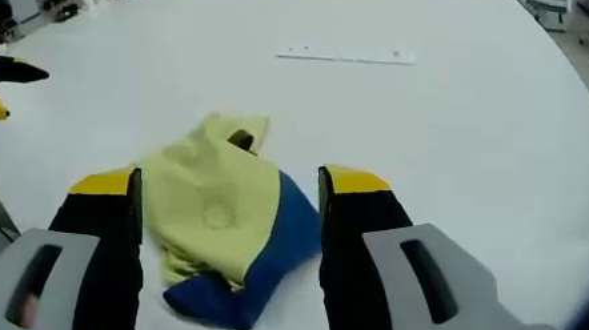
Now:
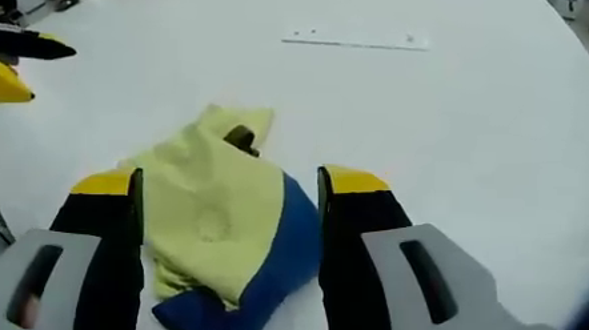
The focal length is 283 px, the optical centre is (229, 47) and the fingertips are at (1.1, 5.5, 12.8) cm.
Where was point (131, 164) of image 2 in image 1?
[133, 164]
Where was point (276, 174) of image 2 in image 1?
[273, 172]
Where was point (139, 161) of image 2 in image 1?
[141, 162]
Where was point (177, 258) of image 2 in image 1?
[187, 245]
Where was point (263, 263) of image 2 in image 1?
[264, 248]
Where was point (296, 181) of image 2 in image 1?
[290, 177]
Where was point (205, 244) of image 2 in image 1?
[213, 231]
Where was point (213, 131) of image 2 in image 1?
[218, 134]
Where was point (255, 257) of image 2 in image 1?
[256, 242]
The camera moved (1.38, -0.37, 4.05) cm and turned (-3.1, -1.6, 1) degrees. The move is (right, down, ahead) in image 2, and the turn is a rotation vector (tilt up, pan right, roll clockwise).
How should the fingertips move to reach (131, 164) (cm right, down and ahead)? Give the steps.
Match in image 1: (133, 164)
Lens distortion: too large to triangulate
Estimated depth ~ 29.0 cm
Right of the camera ~ -11.2 cm
Down from the camera ~ 13.5 cm
From the fingertips = (right, down, depth) - fingertips = (-11.2, 13.5, 29.0) - (1.1, 5.5, 12.8) = (-12.3, 8.0, 16.2) cm
Would closing now pinch that exact spot? no
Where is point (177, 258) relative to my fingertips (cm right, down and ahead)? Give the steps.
Match in image 1: (187, 245)
Lens distortion: too large to triangulate
Estimated depth ~ 18.9 cm
Right of the camera ~ -4.4 cm
Down from the camera ~ 18.2 cm
From the fingertips = (right, down, depth) - fingertips = (-4.4, 18.2, 18.9) - (1.1, 5.5, 12.8) = (-5.5, 12.7, 6.1) cm
Would closing now pinch that exact spot? no
